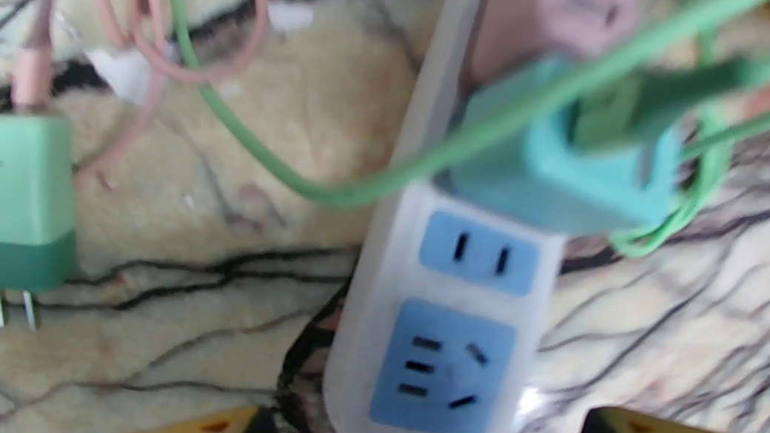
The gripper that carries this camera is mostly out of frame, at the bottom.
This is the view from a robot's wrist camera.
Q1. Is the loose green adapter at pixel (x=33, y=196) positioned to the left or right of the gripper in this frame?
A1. left

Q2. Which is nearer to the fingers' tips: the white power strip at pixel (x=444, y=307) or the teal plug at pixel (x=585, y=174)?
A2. the white power strip

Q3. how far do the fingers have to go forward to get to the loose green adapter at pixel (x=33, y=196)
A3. 22 millimetres

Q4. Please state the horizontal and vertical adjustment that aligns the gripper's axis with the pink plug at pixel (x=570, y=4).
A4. right: 35 millimetres and up: 74 millimetres

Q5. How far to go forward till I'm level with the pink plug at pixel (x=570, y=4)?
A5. 38 millimetres

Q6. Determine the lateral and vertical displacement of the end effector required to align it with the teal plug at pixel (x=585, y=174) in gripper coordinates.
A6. right: 34 millimetres and up: 45 millimetres

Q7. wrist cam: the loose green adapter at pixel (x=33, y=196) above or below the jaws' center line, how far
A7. up: 40 millimetres

